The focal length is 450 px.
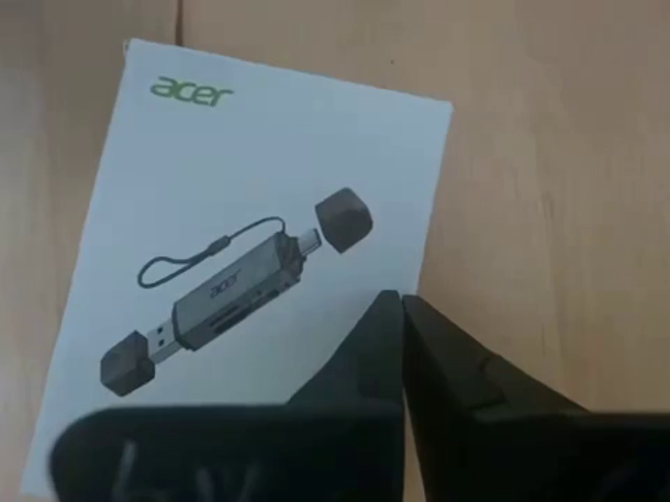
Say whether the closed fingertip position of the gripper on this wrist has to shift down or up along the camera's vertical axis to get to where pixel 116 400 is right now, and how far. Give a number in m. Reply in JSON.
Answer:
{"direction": "down", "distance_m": 0.020}

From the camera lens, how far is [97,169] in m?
0.125

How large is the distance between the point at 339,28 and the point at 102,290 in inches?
3.66

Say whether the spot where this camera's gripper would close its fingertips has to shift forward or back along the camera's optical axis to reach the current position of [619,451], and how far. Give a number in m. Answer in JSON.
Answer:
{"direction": "back", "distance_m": 0.071}

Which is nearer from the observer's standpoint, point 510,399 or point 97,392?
point 510,399

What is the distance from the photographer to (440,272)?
11.8cm

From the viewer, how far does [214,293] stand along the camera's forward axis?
4.63 inches

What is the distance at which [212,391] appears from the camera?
0.117m

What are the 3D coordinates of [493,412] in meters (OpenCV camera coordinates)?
(0.021, 0.021, 0.059)

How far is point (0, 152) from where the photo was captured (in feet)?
0.427

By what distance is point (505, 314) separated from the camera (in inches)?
4.56

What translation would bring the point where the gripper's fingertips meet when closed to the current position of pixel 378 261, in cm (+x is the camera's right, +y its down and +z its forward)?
(-0.5, -1.6, 0.6)

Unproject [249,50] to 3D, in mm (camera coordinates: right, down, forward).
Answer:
(-23, -54, 125)

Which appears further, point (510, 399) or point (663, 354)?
point (663, 354)

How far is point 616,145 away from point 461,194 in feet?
0.138

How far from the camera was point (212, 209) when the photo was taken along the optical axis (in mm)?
119

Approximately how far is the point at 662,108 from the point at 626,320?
5.6 cm

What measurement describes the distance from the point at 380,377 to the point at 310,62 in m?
0.090

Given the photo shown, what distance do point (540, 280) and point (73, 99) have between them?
0.443 feet

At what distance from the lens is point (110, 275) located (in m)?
0.120

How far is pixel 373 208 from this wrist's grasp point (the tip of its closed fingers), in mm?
31

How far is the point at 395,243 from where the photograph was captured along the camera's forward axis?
11.5 cm

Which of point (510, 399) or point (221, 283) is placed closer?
point (510, 399)

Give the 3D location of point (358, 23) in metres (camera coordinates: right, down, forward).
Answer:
(0.006, -0.061, 0.122)

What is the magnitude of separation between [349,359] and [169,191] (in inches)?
2.87
